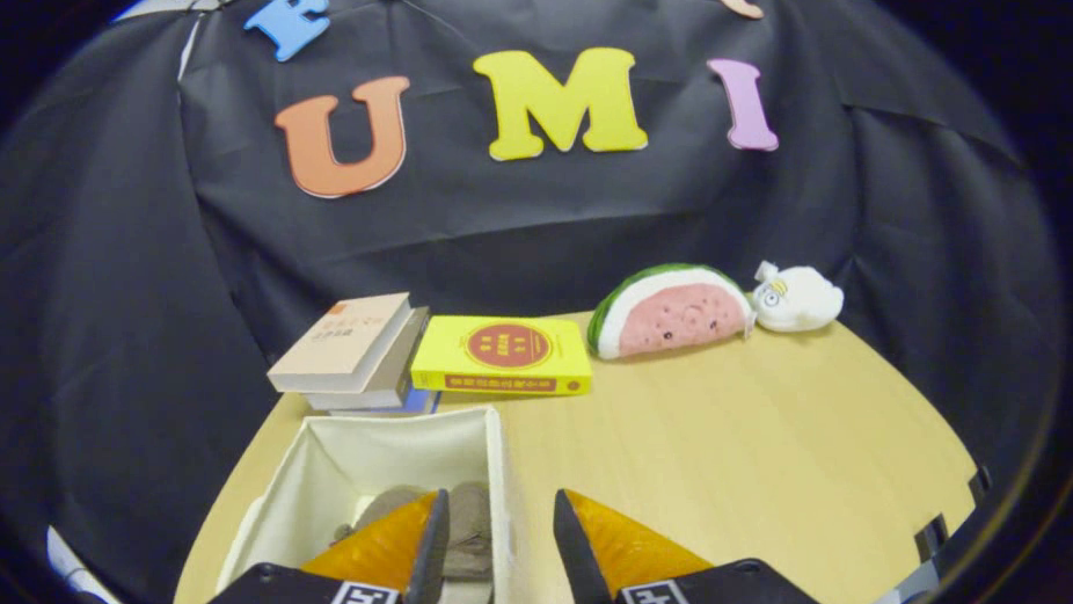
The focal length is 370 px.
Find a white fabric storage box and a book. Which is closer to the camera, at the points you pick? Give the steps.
White fabric storage box: pixel (353, 456), depth ≈ 32.2 cm
Book: pixel (482, 354), depth ≈ 56.3 cm
Compare the depths: 32.2 < 56.3
Closer: white fabric storage box
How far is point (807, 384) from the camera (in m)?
0.452
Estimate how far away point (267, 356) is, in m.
0.920
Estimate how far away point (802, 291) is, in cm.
54.6
